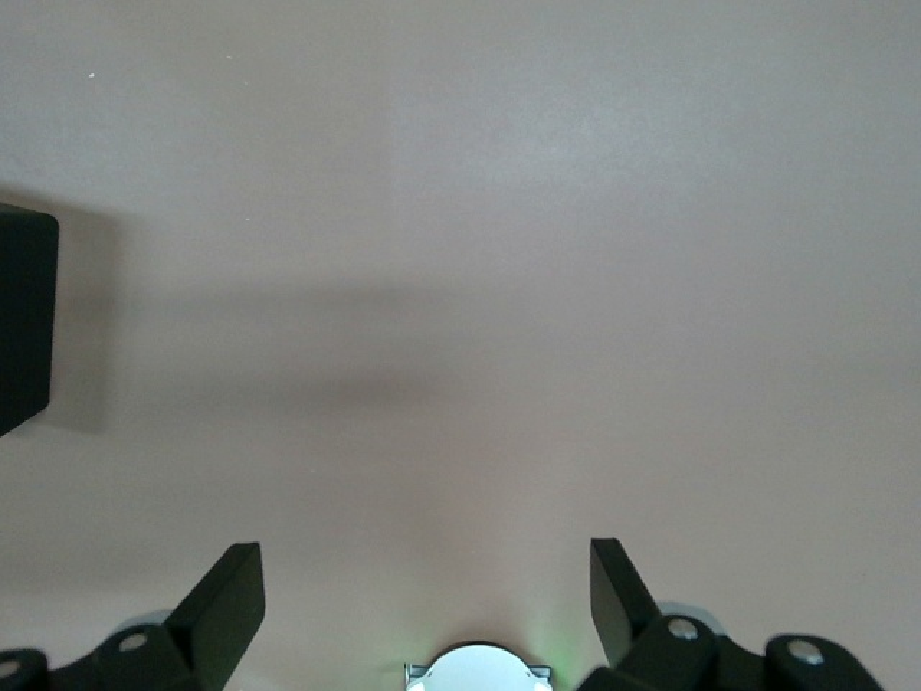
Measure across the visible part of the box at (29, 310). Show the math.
Physical size ≈ 21.7 cm
Opposite edges: (29, 210), (29, 418)
Size in the image = 418 - 210 = 208 px
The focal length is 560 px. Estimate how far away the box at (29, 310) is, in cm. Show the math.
Depth = focal length × physical size / size in the image = 560 × 21.7 / 208 = 58.4 cm
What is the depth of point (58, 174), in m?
0.57
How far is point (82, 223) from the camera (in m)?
0.58
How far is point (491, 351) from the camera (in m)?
0.61
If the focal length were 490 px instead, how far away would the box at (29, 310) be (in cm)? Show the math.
Depth = focal length × physical size / size in the image = 490 × 21.7 / 208 = 51.1 cm
